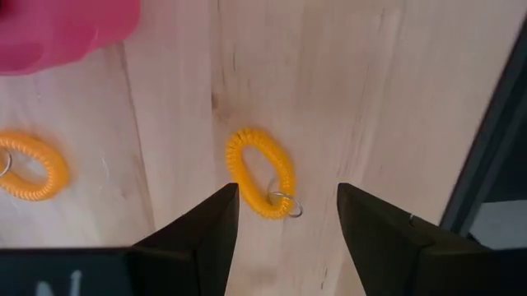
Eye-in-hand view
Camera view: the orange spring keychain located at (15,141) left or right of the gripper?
left
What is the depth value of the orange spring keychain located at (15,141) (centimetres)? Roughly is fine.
17
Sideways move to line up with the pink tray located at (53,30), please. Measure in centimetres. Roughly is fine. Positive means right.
-8
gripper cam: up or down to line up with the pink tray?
up
